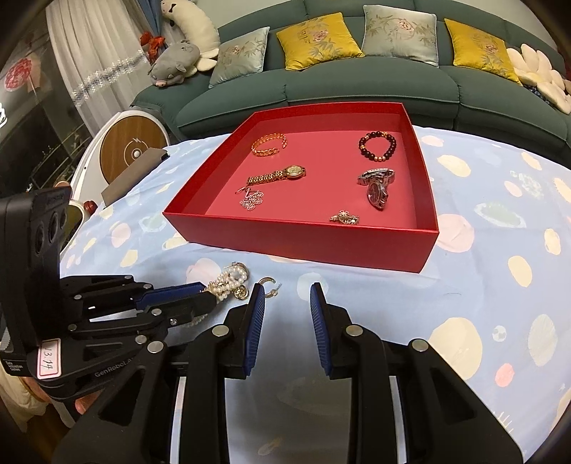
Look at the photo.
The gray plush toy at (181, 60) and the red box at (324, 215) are 141 centimeters apart.
